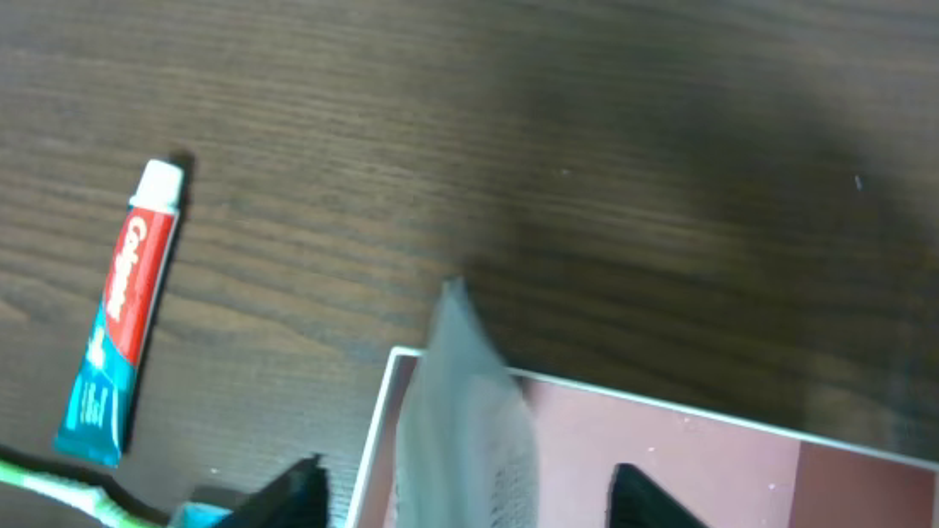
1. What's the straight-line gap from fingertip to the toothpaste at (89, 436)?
About 10 in
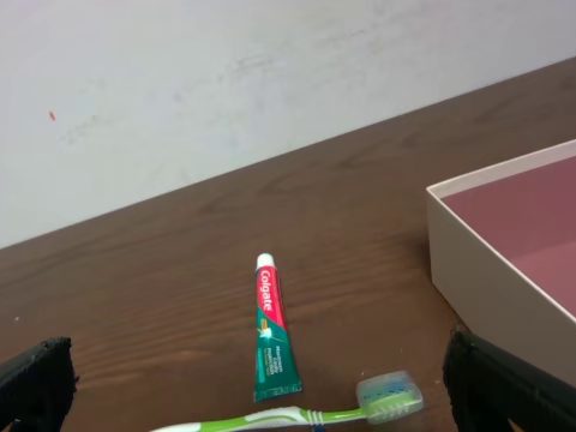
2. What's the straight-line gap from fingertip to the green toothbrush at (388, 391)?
About 7 in
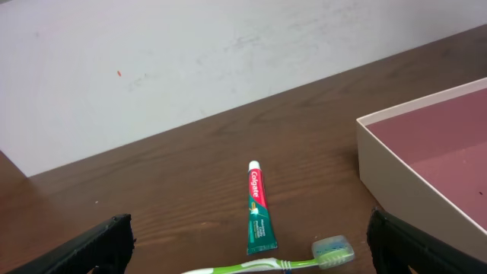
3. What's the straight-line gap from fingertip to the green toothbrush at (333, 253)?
About 7 in
